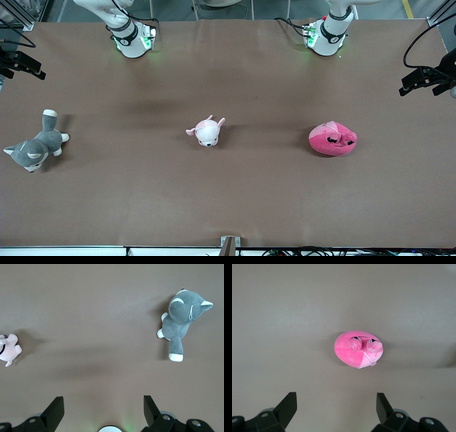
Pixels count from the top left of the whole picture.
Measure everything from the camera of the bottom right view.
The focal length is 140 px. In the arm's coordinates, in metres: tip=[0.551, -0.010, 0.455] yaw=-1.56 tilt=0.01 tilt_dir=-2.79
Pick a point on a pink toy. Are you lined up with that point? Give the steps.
Pink toy: at (358, 349)
Where the gripper would land: (342, 356)
Error right in the image ≈ 0.055 m
Error up in the image ≈ 0.034 m
Image right, in the arm's axes = (cos(yaw), sin(yaw)) = (cos(-1.56), sin(-1.56)) = (0.011, -1.000)
Image up, in the arm's axes = (-sin(yaw), cos(yaw)) = (1.000, 0.011)
Move = error right · image right + error up · image up = 0.055 · (0.011, -1.000) + 0.034 · (1.000, 0.011) = (0.035, -0.055) m
Goal = tip + move = (0.551, -0.010) + (0.035, -0.055) = (0.586, -0.065) m
Distance to move = √(0.035² + (-0.055)²) = 0.065 m
Lined up (within 0.02 m)? 0.065 ≥ 0.02, so no
